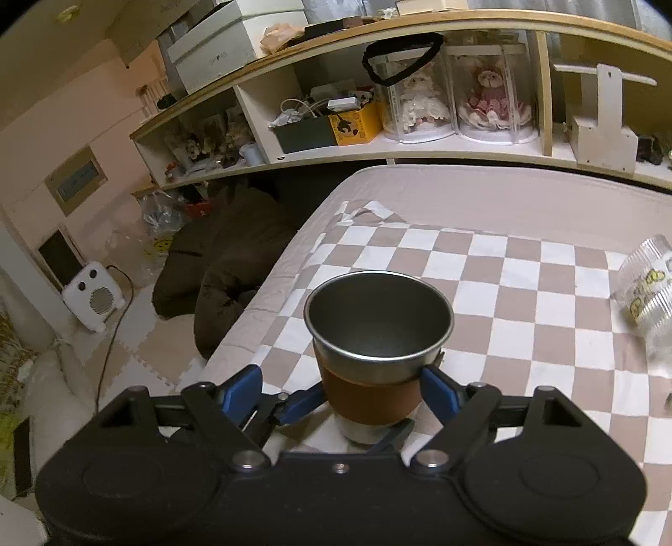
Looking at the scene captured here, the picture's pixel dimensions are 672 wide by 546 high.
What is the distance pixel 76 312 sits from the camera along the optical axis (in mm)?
879

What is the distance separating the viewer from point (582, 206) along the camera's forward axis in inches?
14.26

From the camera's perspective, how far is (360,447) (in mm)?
219

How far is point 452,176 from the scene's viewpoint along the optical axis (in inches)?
20.30

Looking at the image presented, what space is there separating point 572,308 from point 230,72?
83.2 centimetres

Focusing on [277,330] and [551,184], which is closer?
[277,330]

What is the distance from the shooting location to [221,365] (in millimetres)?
404

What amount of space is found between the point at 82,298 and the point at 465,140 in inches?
53.41

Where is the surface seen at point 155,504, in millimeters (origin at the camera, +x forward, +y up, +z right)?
(37, -36, -32)

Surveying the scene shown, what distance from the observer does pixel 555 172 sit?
17.54 inches

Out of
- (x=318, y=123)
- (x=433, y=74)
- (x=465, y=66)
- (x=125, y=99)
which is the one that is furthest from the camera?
(x=125, y=99)

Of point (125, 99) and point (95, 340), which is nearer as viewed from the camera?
point (95, 340)

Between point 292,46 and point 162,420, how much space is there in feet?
2.289

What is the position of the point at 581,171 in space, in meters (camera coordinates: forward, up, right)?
(0.440, 0.232, 0.458)

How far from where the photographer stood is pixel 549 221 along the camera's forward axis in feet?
1.184

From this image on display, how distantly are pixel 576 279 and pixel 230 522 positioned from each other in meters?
0.331

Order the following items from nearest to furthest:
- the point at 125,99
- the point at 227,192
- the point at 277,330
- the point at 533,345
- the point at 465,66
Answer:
the point at 533,345 → the point at 277,330 → the point at 465,66 → the point at 227,192 → the point at 125,99

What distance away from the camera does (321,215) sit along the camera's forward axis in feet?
1.878

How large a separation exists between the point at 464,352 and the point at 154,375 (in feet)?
2.651

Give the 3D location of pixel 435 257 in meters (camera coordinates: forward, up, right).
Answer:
(0.324, 0.037, 0.098)

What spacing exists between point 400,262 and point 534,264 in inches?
5.73

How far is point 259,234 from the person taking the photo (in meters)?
0.681

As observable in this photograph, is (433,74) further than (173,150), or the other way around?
(173,150)
